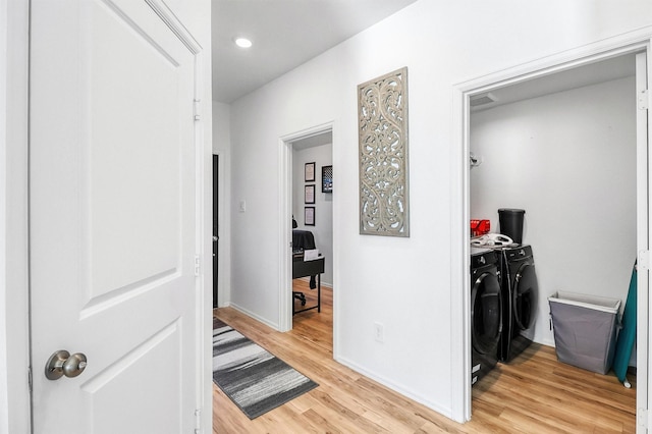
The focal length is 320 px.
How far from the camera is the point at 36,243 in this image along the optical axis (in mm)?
691

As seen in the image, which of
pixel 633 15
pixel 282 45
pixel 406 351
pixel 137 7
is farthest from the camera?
pixel 282 45

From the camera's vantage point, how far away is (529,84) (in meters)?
2.74

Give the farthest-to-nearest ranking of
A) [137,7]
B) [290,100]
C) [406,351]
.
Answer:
[290,100]
[406,351]
[137,7]

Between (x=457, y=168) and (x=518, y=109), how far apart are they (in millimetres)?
1869

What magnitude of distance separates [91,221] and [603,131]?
11.7 feet

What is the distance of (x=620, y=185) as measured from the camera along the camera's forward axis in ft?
8.62

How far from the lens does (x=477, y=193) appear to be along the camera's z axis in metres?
3.45

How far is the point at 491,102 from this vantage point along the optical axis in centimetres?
313

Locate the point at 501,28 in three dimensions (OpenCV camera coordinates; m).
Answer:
(0.94, -1.01, 1.71)

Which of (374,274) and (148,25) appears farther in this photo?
(374,274)

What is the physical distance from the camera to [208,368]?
151cm

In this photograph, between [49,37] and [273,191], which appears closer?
[49,37]

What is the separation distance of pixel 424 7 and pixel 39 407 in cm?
250

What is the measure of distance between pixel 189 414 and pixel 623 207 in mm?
3374

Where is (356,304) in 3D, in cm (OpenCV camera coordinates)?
(23, 68, 249)

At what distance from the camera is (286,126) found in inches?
122

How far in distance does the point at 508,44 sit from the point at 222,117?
3.19 meters

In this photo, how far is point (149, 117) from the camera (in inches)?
43.0

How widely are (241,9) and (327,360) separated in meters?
2.66

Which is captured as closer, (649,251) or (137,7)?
(137,7)

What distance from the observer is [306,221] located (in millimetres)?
5504

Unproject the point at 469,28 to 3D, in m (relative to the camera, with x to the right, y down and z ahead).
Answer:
(0.82, -1.08, 1.83)
